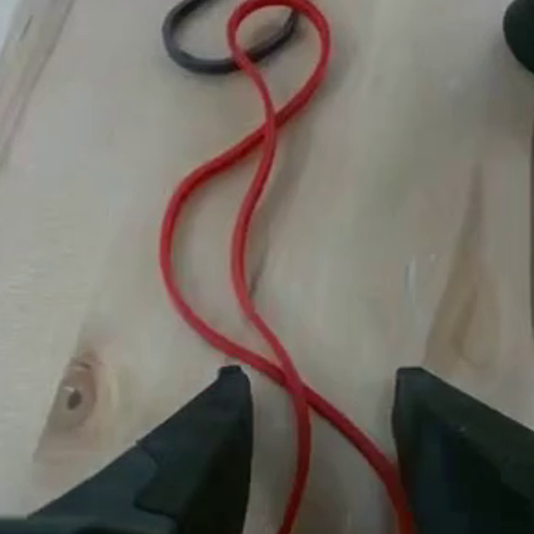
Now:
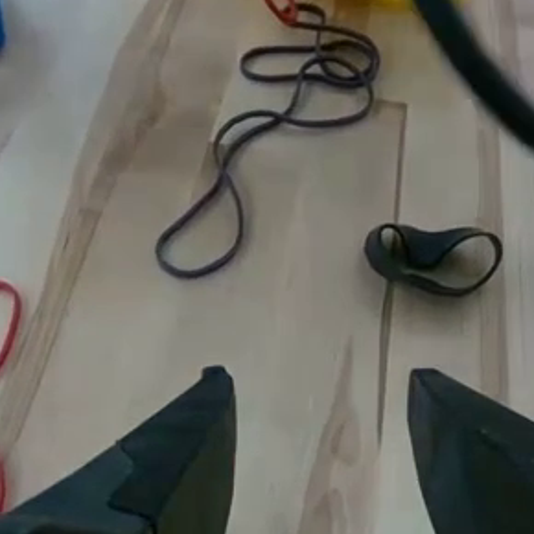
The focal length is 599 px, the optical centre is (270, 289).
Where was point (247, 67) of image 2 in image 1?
out of view
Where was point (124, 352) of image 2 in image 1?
[107, 183]
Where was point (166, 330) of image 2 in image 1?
[176, 150]
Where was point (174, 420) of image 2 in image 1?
on the gripper
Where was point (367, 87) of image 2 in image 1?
out of view
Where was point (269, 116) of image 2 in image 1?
out of view
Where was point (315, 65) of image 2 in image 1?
out of view
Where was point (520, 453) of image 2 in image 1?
on the gripper
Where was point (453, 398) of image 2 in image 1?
on the gripper
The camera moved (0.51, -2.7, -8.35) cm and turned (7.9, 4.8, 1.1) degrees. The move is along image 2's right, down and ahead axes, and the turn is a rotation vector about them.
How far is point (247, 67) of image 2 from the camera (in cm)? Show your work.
Same point in image 1: out of view, so can't triangulate
Estimated depth ≈ 29.5 cm
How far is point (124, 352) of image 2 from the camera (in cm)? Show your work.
Same point in image 1: (107, 183)
Lens distortion: small
Corrected for the turn = (107, 183) rotated by (-7.9, -4.8, -1.1) degrees = (53, 269)
Shift in y = 269 - 352 = -83 px
Pixels from centre = 269 - 289 = -20 px
Depth = (focal length * move down - pixels from centre * move ahead) / shift = (599 * (-2.7) - (-20) * (-8.35)) / (-83) = (-1617.3 - 167) / (-83) = -1784.3 / (-83) = 21.5 cm
